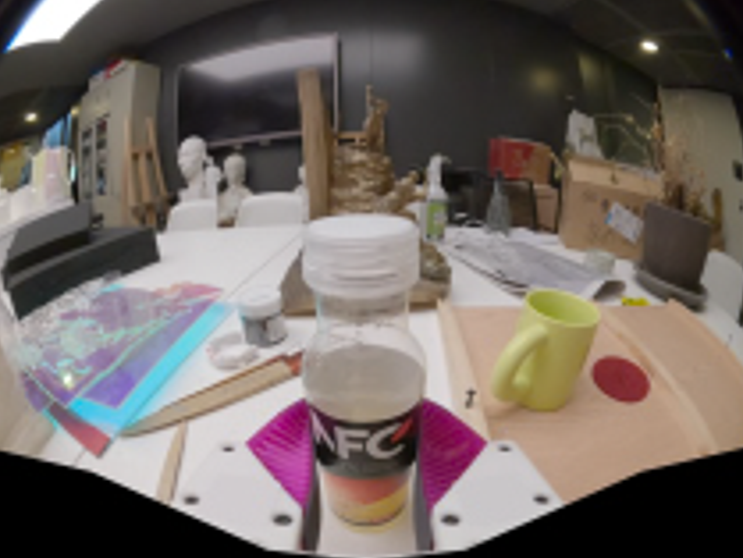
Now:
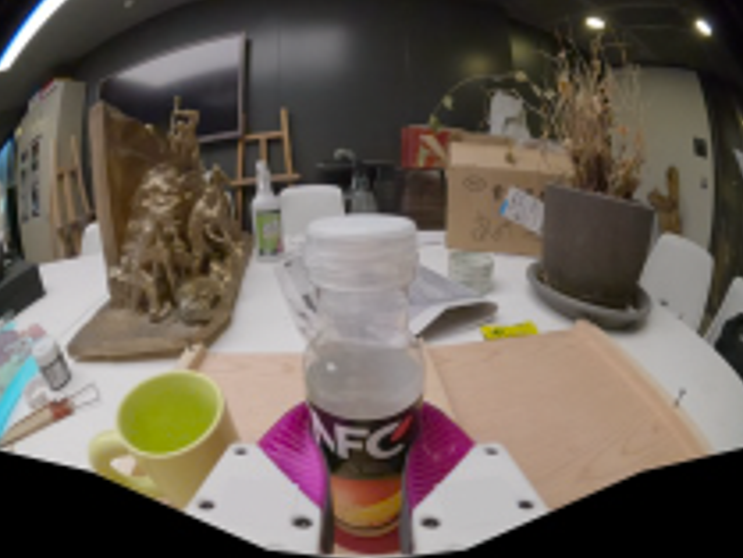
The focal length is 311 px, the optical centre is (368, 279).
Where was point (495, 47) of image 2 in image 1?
[565, 65]
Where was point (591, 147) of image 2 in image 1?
[677, 180]
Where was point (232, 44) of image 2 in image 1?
[325, 43]
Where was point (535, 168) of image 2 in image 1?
[632, 189]
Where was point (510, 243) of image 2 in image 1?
[612, 246]
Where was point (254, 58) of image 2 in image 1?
[344, 59]
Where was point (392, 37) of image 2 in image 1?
[476, 50]
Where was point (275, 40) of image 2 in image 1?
[367, 44]
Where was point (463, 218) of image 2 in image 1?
[580, 224]
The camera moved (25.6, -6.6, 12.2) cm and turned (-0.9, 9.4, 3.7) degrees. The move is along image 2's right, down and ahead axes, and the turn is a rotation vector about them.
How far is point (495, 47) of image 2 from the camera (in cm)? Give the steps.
Match in image 1: (565, 65)
Lens distortion: too large to triangulate
Depth by eye ≈ 200.8 cm
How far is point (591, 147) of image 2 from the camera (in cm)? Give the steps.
Match in image 1: (677, 180)
Lens distortion: too large to triangulate
Depth by eye ≈ 36.2 cm
